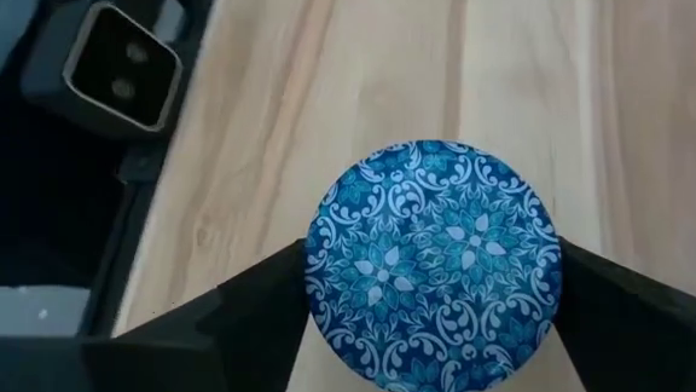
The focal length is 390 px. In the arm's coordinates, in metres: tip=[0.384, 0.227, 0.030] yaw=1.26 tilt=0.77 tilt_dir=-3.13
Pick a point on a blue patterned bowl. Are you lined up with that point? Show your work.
Blue patterned bowl: at (431, 266)
Going straight down, the gripper lands at: (425, 252)
Gap right in the image ~ 0.004 m
Gap up in the image ~ -0.007 m
Image right, in the arm's axes = (cos(yaw), sin(yaw)) = (cos(1.26), sin(1.26)) = (0.306, 0.952)
Image up, in the arm's axes = (-sin(yaw), cos(yaw)) = (-0.952, 0.306)
Move = gap right * image right + gap up * image up = 0.004 * (0.306, 0.952) + (-0.007) * (-0.952, 0.306) = (0.008, 0.002) m
Target = tip + move = (0.384, 0.227) + (0.008, 0.002) = (0.392, 0.229) m
Distance to move = sqrt(0.008**2 + 0.002**2) = 0.008 m
Lined up (within 0.02 m)? 0.008 < 0.02, so yes
